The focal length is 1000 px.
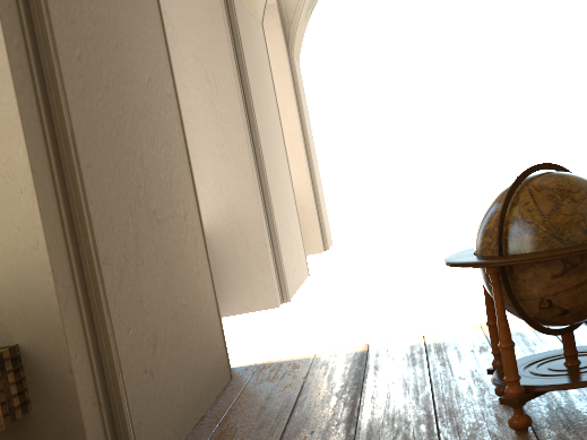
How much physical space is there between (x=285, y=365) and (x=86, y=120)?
11.9ft

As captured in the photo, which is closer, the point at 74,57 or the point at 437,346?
the point at 74,57

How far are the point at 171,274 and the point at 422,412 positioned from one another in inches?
85.2

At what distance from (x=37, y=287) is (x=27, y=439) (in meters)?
0.81

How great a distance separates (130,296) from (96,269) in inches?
23.5

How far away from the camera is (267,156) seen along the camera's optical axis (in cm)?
1408

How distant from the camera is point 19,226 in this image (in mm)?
5265

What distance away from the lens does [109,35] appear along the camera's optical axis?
690 centimetres

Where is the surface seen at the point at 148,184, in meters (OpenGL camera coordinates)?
(-1.03, 0.25, -7.21)

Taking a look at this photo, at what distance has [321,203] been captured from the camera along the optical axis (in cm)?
2180

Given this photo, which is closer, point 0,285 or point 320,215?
point 0,285

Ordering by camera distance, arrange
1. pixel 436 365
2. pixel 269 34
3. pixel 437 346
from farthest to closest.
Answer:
pixel 269 34 > pixel 437 346 > pixel 436 365

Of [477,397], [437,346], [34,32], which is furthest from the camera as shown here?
[437,346]

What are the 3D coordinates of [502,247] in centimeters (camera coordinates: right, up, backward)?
(117, -15, -554)

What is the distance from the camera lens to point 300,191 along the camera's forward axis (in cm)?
2093

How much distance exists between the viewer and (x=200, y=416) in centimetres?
746

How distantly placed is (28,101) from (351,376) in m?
3.64

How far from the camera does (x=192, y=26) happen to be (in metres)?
13.0

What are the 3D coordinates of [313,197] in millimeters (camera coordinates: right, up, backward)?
(433, 473, -21162)

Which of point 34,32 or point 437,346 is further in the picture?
point 437,346

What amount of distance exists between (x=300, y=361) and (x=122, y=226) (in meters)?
3.10

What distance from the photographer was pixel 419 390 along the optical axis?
6965mm

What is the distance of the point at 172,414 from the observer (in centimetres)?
670
